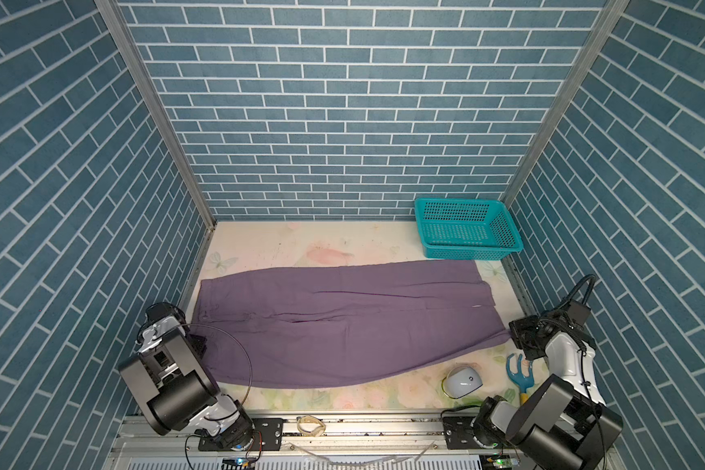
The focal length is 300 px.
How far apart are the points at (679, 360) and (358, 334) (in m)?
0.703
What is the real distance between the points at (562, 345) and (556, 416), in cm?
16.9
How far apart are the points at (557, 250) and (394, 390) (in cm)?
65.6
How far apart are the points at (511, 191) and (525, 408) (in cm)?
88.7
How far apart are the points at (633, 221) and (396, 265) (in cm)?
63.2
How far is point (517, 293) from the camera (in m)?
1.050
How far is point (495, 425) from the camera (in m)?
0.638
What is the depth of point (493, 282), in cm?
105.5
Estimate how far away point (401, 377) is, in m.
0.838
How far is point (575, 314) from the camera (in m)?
0.651
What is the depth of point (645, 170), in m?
0.654
